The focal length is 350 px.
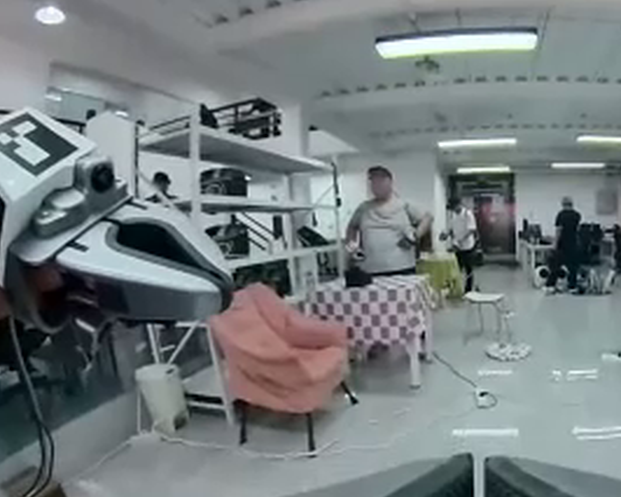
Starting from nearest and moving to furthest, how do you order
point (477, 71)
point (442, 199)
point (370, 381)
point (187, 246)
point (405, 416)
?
1. point (187, 246)
2. point (405, 416)
3. point (370, 381)
4. point (477, 71)
5. point (442, 199)

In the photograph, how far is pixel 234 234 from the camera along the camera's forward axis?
3013mm

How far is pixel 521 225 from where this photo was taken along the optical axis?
16.494 ft

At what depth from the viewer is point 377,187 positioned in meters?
3.301

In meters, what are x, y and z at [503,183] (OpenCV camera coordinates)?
(3.033, -1.156, 5.163)

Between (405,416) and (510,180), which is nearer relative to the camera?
(405,416)

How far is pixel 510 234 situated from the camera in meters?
5.168

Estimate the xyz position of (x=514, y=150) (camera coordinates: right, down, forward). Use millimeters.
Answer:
(3099, -1677, 4914)

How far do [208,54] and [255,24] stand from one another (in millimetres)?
571

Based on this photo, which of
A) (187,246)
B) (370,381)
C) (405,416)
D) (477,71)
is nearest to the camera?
(187,246)

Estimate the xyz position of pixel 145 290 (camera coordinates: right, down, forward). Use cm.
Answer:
(-9.6, 2.2, 21.6)

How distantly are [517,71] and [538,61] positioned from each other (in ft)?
1.115

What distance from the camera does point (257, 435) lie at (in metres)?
2.307

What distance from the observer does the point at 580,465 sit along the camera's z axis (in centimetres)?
119.7

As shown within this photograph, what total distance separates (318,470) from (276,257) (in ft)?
5.769

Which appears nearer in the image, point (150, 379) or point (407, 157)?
point (150, 379)

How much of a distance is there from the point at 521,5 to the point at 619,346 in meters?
3.168

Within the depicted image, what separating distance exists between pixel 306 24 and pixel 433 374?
306.0cm

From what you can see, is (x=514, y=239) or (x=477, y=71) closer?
(x=477, y=71)

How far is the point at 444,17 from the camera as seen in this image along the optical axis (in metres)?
2.682

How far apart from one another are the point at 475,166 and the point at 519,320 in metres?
2.832

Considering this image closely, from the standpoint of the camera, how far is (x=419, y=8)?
2.318m

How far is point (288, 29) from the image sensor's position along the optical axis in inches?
112.31
